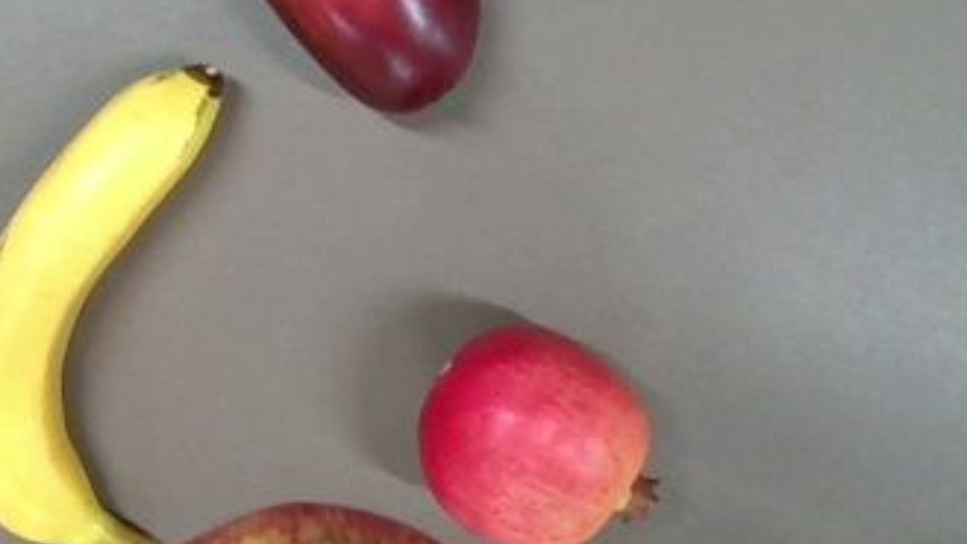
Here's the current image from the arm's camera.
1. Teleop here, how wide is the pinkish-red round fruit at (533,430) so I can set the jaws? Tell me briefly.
Around 0.075 meters, I'd say.
